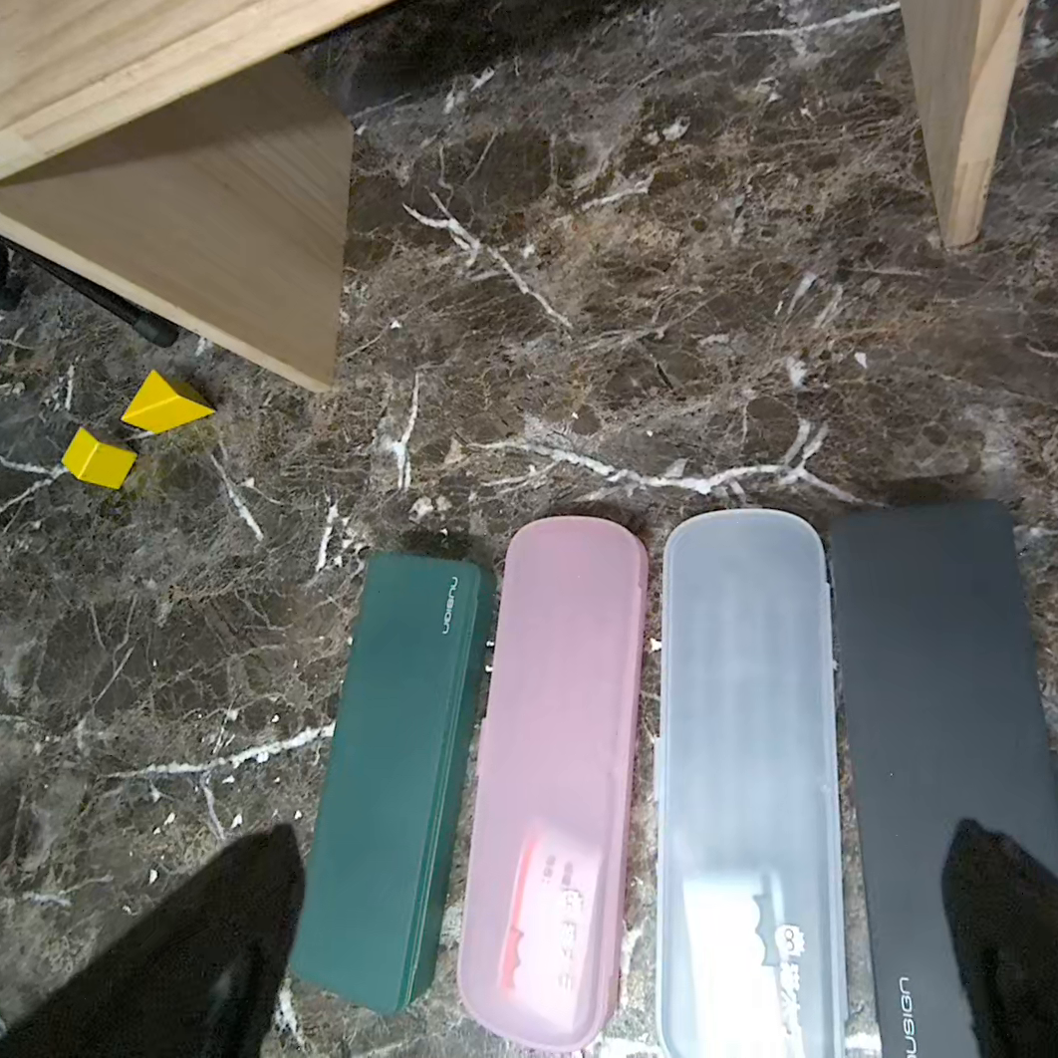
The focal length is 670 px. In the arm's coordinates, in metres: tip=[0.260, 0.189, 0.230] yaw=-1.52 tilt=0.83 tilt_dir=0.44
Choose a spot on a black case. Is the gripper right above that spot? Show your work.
Black case: at (951, 756)
Spot straight below the gripper: (807, 751)
Error right in the picture ≈ 0.053 m
Error up in the picture ≈ 0.001 m
Picture right, in the arm's axes = (cos(yaw), sin(yaw)) = (cos(-1.52), sin(-1.52)) = (0.051, -0.999)
Picture up, in the arm's axes = (-sin(yaw), cos(yaw)) = (0.999, 0.051)
Move = error right * picture right + error up * picture up = 0.053 * (0.051, -0.999) + 0.001 * (0.999, 0.051) = (0.004, -0.053) m
Goal = tip + move = (0.260, 0.189) + (0.004, -0.053) = (0.264, 0.136) m
Length of the move = sqrt(0.004^2 + (-0.053)^2) = 0.053 m
Lined up (within 0.02 m)? 0.053 >= 0.02, so no
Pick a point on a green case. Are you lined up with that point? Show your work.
Green case: at (406, 706)
Spot straight below the gripper: (807, 751)
Error right in the picture ≈ -0.197 m
Error up in the picture ≈ 0.014 m
Picture right, in the arm's axes = (cos(yaw), sin(yaw)) = (cos(-1.52), sin(-1.52)) = (0.051, -0.999)
Picture up, in the arm's axes = (-sin(yaw), cos(yaw)) = (0.999, 0.051)
Move = error right * picture right + error up * picture up = -0.197 * (0.051, -0.999) + 0.014 * (0.999, 0.051) = (0.004, 0.198) m
Goal = tip + move = (0.260, 0.189) + (0.004, 0.198) = (0.264, 0.387) m
Length of the move = sqrt(0.004^2 + 0.198^2) = 0.198 m
Lined up (within 0.02 m)? 0.198 >= 0.02, so no
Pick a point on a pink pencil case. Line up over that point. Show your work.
Pink pencil case: at (539, 960)
Spot straight below the gripper: (807, 751)
Error right in the picture ≈ -0.121 m
Error up in the picture ≈ -0.085 m
Picture right, in the arm's axes = (cos(yaw), sin(yaw)) = (cos(-1.52), sin(-1.52)) = (0.051, -0.999)
Picture up, in the arm's axes = (-sin(yaw), cos(yaw)) = (0.999, 0.051)
Move = error right * picture right + error up * picture up = -0.121 * (0.051, -0.999) + (-0.085) * (0.999, 0.051) = (-0.091, 0.117) m
Goal = tip + move = (0.260, 0.189) + (-0.091, 0.117) = (0.169, 0.306) m
Length of the move = sqrt((-0.091)^2 + 0.117^2) = 0.148 m
Lined up already (within 0.02 m)? 0.148 >= 0.02, so no
